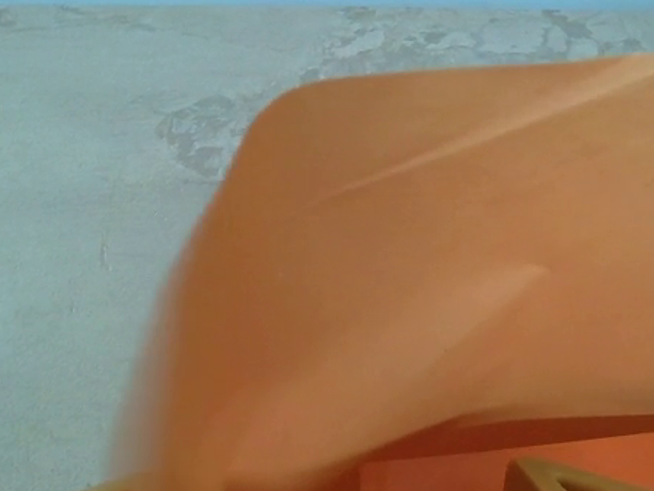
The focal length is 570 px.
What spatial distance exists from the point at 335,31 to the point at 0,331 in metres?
0.317

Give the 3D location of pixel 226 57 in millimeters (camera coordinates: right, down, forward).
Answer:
(-72, -134, 415)

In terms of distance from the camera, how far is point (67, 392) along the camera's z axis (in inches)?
9.80

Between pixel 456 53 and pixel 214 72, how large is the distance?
18.3 centimetres

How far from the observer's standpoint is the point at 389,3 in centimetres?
52.4

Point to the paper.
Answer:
[488,257]

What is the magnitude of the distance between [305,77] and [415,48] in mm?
96

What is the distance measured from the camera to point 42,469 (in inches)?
8.95

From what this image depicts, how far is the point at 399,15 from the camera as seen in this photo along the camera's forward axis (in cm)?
47.0

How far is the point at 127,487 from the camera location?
0.082m

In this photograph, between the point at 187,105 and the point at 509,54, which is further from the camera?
the point at 509,54

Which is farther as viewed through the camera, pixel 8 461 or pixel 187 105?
pixel 187 105

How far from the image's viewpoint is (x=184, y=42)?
42.2 cm

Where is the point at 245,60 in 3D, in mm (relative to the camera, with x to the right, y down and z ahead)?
(-58, -131, 415)

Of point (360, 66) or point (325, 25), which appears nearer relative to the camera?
point (360, 66)

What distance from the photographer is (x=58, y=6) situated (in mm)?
442

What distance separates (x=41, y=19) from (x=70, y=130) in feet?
0.426

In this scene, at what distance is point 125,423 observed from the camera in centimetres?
23.9
